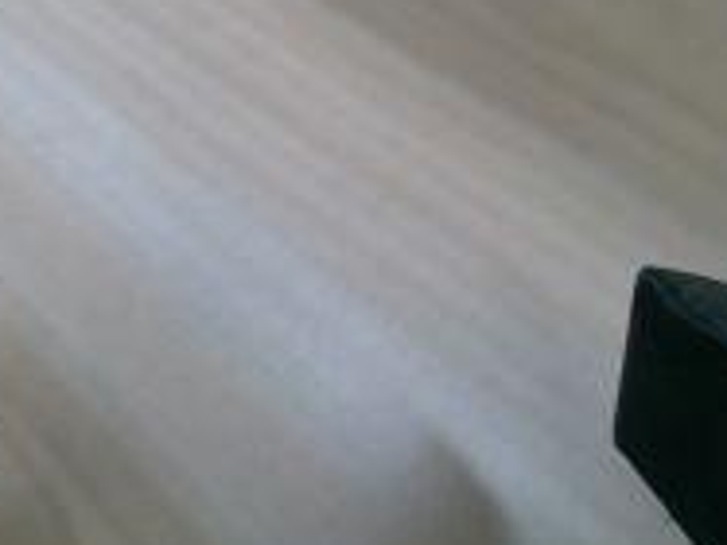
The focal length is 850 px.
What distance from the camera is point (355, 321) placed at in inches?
5.06

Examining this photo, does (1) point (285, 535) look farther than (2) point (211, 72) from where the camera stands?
No

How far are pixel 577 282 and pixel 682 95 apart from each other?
0.05 metres

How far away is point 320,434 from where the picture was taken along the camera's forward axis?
0.12 meters

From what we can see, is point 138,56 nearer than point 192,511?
No

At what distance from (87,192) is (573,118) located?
0.281 feet

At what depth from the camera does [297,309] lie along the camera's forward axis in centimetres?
12.7

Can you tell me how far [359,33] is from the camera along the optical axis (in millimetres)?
152

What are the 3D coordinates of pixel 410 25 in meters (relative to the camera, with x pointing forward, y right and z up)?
(0.155, 0.008, 0.045)

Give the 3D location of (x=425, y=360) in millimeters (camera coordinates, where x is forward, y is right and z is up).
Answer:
(129, 9, -13)

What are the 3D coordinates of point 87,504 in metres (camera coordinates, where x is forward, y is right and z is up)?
(0.108, -0.036, -0.031)

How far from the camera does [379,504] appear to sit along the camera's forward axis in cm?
11.8

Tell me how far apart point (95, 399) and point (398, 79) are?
2.98 inches

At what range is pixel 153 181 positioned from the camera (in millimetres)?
129

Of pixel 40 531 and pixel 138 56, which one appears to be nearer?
pixel 40 531

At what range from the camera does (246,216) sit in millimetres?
131

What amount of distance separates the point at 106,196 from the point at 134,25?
0.03 m

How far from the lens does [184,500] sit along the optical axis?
0.365 ft

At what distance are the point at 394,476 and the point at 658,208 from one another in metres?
0.07

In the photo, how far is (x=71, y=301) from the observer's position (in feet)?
0.39
